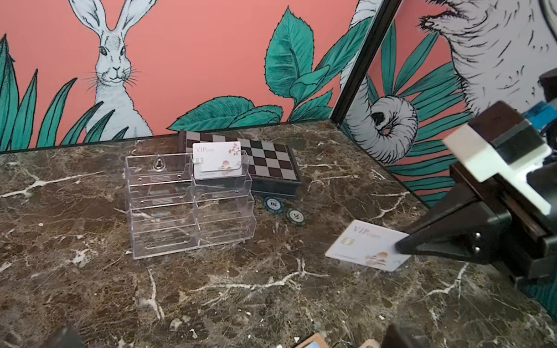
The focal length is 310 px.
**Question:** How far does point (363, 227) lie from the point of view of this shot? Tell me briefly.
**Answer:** Approximately 12 inches.

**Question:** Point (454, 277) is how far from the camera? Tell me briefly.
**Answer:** 25 inches, roughly.

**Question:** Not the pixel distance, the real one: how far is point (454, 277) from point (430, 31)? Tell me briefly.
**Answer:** They're about 20 inches apart.

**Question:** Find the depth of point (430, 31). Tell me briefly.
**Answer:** Around 31 inches.

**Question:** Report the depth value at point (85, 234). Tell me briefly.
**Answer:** About 17 inches.

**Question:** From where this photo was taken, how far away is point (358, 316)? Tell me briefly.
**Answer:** Estimated at 19 inches.

